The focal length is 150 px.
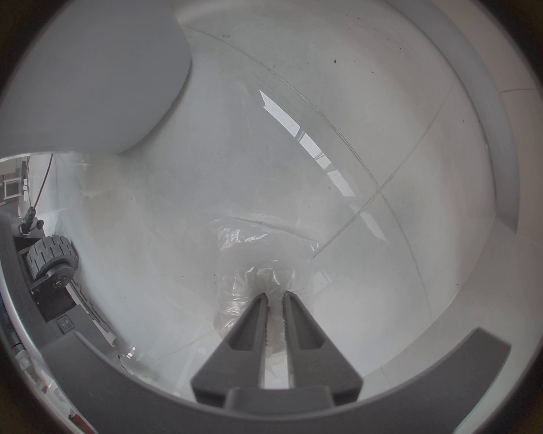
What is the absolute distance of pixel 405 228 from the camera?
15.1 centimetres

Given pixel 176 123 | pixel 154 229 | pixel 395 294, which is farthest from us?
pixel 395 294

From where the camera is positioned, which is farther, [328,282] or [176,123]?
[328,282]

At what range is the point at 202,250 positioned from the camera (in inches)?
5.96

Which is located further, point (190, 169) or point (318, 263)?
point (318, 263)

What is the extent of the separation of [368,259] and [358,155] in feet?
0.406

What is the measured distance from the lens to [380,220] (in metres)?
0.149

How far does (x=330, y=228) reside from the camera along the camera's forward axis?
15.0cm

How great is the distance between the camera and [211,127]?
0.127m

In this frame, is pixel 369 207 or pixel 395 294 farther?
pixel 395 294

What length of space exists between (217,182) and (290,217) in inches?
3.17

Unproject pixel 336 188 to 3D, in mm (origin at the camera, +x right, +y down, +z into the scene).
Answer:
(67, -30, 141)

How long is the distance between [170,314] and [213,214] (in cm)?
18.3

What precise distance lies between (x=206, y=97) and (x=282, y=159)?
10.8 centimetres

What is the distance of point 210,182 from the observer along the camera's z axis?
0.453 feet

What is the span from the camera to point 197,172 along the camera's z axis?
135 millimetres

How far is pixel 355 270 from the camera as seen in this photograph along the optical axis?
0.161 meters

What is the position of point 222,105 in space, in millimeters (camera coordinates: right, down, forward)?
(-50, -114, 122)

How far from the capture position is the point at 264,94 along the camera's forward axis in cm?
12.1

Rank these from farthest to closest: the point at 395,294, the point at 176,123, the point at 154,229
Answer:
the point at 395,294 → the point at 154,229 → the point at 176,123

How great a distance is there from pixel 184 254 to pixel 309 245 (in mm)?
143

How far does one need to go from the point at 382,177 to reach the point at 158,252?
282 millimetres

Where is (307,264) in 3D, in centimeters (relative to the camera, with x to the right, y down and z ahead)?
(4.0, 5.3, 15.7)
